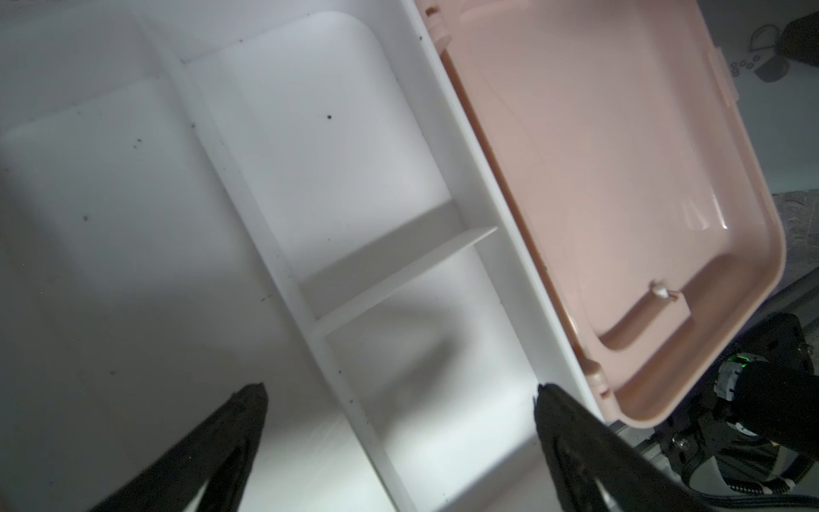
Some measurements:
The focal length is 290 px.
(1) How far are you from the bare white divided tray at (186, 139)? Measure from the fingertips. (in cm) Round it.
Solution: 12 centimeters.
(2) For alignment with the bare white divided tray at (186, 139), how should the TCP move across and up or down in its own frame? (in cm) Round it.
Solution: Left: 8 centimeters; up: 7 centimeters.
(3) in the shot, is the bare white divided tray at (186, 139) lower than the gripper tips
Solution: No.
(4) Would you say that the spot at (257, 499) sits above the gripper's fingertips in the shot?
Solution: No.
